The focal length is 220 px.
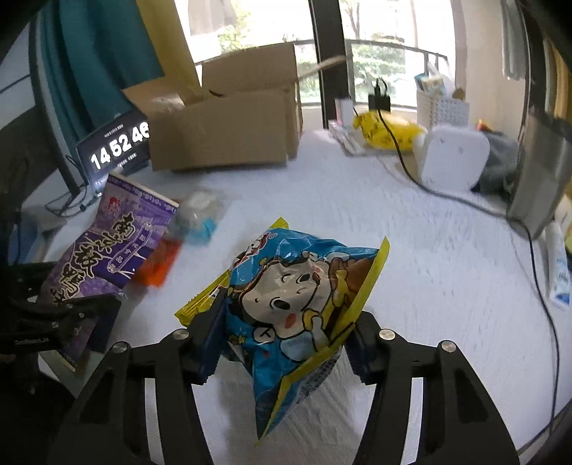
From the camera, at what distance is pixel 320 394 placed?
0.12m

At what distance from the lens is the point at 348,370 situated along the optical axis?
0.420 ft

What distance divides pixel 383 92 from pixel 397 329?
0.45 m

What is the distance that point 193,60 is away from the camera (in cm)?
41.5

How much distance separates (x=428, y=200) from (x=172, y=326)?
325mm

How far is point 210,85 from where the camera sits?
0.49 m

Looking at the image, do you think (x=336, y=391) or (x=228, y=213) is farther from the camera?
(x=228, y=213)

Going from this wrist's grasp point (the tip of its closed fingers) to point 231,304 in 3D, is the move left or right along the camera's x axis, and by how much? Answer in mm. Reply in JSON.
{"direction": "left", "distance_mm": 25}

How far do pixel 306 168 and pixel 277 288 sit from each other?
0.28 meters

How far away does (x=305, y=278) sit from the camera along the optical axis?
0.10 m

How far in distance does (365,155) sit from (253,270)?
13.03 inches

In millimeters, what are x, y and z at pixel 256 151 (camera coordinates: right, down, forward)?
(-42, -132, 336)

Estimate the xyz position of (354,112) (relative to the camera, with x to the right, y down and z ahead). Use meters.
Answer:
(0.143, -0.245, 0.380)

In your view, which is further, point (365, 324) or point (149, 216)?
point (149, 216)

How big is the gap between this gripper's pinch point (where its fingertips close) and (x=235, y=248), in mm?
121

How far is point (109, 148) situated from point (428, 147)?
0.68 meters

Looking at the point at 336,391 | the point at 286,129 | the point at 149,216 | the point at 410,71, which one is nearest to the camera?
the point at 336,391

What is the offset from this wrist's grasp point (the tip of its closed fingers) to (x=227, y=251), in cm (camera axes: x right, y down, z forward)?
(-6.1, -1.7, 10.4)

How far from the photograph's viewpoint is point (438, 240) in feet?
0.63

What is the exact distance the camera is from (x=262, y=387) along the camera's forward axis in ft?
0.24

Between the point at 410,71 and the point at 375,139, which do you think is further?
the point at 410,71

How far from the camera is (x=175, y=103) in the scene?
13.99 inches

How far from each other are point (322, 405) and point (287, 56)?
67.1 cm

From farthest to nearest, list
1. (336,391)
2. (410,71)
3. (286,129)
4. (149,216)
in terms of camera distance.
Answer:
(410,71), (286,129), (149,216), (336,391)

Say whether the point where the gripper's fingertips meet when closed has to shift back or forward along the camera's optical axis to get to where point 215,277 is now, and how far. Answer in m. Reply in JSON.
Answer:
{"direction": "forward", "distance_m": 0.081}

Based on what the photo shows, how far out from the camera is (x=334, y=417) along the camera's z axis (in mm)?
103

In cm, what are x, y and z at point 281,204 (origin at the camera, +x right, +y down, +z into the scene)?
(-0.2, -3.8, 28.3)
